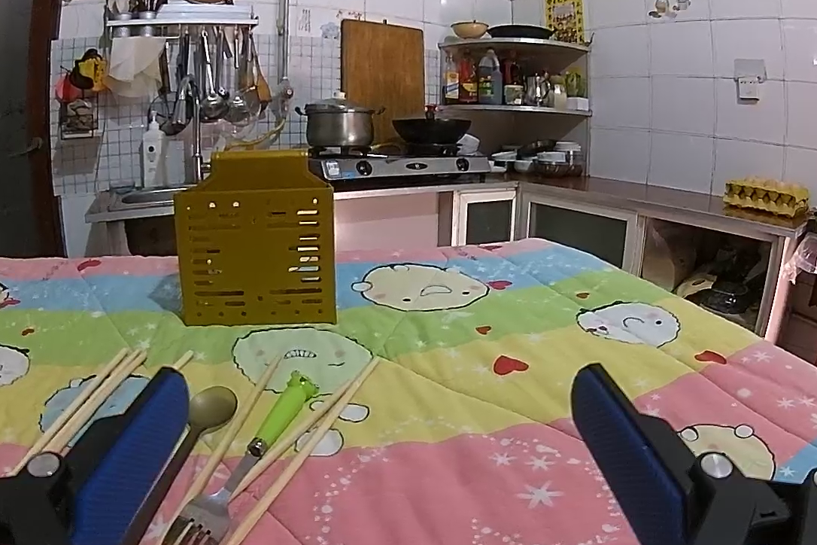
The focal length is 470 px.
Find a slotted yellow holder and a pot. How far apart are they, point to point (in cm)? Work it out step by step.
Slotted yellow holder: at (256, 228), depth ≈ 42.0 cm
Pot: at (336, 123), depth ≈ 156.9 cm
Offset across the image ≈ 37.3 cm
Depth offset = 156.9 − 42.0 = 114.9 cm
Distance = √(offset across the image² + depth offset²) = √(37.3² + 114.9²) = 120.8 cm
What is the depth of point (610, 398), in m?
0.088
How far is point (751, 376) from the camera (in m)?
0.253
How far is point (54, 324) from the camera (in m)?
0.387
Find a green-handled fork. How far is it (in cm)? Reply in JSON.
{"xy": [202, 523], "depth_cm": 18.1}
